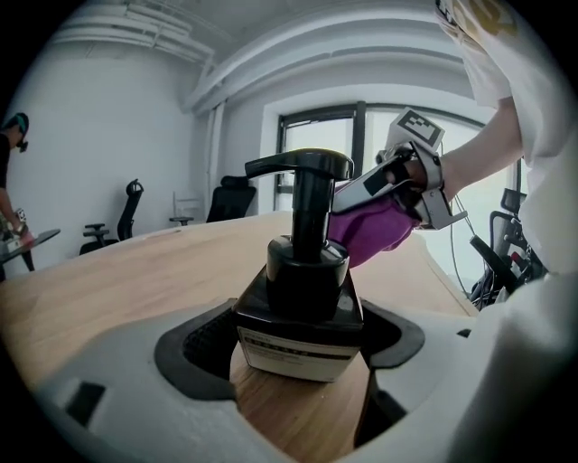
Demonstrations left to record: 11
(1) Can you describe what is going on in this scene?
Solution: A gripper is around a black pump bottle with a pale label on a wooden table, while a person in a white top works beside it with another device and something purple. Behind them is a white room with office chairs and bright windows, and another person stands at the far left.
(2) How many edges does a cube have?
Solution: A cube has 12 edges.
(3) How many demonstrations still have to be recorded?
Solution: There are 11 demonstrations left to record.
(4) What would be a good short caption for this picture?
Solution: A black pump bottle sits between a gripper's jaws at a wooden table in a bright office.
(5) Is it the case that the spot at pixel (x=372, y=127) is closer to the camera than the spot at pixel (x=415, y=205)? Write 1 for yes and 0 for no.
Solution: 0
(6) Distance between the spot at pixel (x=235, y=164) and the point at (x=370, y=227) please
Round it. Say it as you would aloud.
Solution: One hundred seventy-eight centimetres
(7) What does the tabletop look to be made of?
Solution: Light-coloured wood
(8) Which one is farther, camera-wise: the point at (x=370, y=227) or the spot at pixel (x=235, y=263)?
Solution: The spot at pixel (x=235, y=263)
